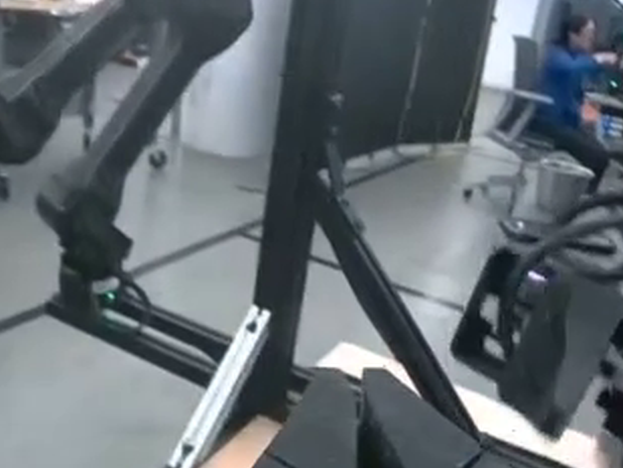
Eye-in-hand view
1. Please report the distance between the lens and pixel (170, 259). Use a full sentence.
Looking through the camera, pixel (170, 259) is about 2.99 m away.
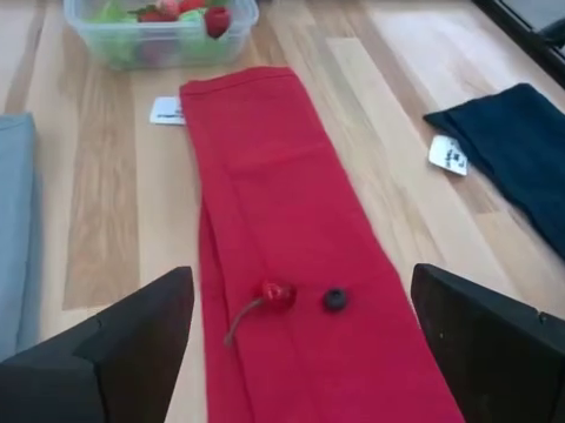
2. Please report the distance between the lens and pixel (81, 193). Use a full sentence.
Looking through the camera, pixel (81, 193) is about 0.27 m away.
